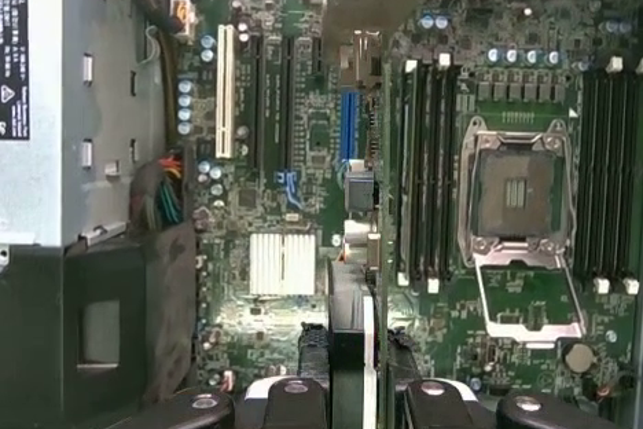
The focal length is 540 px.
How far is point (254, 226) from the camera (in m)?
0.37
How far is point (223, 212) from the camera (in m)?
0.37
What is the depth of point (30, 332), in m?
0.23
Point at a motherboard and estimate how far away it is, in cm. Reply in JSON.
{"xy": [499, 134], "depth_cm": 36.6}
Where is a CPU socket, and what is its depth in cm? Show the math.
Location: (514, 175)
Edges: (509, 132), (525, 342)
Size in pixels = sqrt((525 - 509)^2 + (342 - 132)^2) = 211 px
True size: about 13.6 cm
Distance from the camera = focal length * true size / size in pixels = 540 * 13.6 / 211 = 34.8 cm
